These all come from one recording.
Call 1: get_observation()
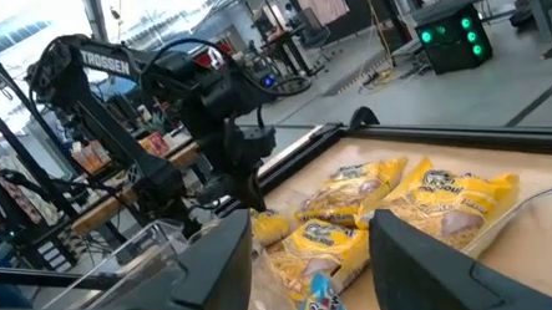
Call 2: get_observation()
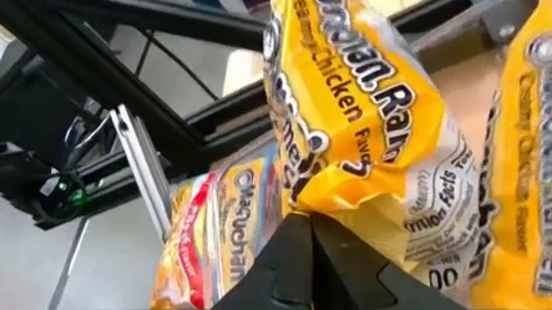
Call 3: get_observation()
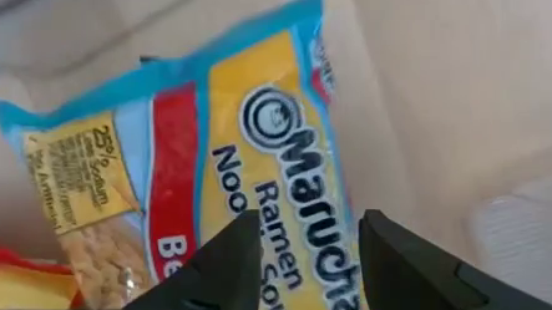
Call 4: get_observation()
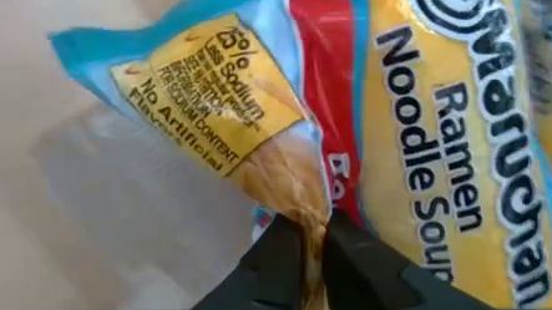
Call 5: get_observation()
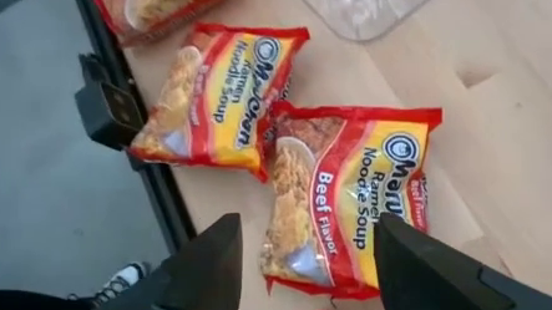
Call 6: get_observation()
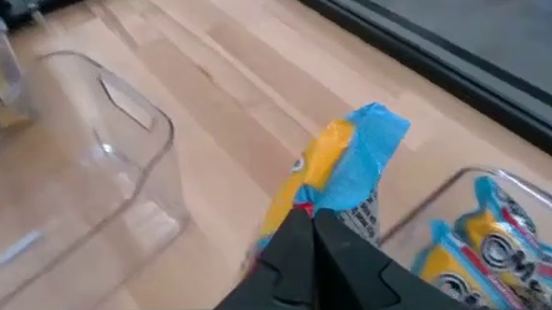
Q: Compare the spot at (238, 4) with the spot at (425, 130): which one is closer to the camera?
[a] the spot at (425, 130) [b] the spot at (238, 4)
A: [a]
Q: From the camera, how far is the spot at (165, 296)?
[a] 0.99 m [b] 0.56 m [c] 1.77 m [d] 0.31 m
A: [d]
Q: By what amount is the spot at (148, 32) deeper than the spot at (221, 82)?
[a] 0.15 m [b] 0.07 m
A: [b]
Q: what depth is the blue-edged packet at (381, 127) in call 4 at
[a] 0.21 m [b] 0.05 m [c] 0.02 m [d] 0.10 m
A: [d]
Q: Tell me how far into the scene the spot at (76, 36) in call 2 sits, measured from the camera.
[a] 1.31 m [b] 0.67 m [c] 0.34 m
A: [c]
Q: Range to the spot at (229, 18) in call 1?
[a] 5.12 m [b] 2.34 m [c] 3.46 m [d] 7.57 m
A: [a]
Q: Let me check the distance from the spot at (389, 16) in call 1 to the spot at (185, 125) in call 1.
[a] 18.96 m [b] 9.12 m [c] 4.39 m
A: [c]
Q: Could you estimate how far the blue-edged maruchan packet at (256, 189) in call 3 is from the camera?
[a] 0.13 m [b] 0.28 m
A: [a]
